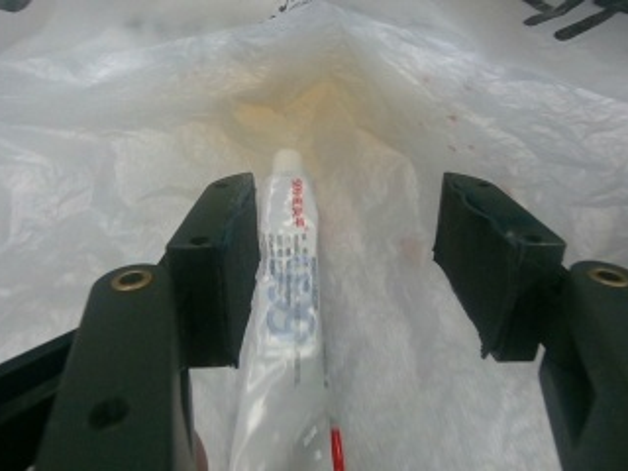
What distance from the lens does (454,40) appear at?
0.271 metres

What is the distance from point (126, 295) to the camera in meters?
0.072

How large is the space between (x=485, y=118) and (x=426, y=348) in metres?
0.146

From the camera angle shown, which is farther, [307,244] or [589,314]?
[307,244]

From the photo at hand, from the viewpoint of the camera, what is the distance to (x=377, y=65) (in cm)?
25.9

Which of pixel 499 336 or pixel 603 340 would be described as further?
pixel 499 336

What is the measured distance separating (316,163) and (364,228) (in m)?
0.038

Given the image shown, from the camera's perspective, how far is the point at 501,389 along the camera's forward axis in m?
0.138

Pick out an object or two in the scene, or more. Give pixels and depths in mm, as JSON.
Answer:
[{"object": "tube", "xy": [287, 285], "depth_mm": 145}]

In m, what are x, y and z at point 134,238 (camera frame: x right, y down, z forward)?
(-0.068, 0.001, 0.163)

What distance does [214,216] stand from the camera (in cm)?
8.9

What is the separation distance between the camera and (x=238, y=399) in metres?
0.131

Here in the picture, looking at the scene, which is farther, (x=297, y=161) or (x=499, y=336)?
(x=297, y=161)

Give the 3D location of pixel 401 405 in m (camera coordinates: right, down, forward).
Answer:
(0.028, 0.054, 0.133)

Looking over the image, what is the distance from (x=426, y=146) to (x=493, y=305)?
0.142m

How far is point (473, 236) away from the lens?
0.302 ft

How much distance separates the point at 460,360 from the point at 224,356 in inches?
3.63

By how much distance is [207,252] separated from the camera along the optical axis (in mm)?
77
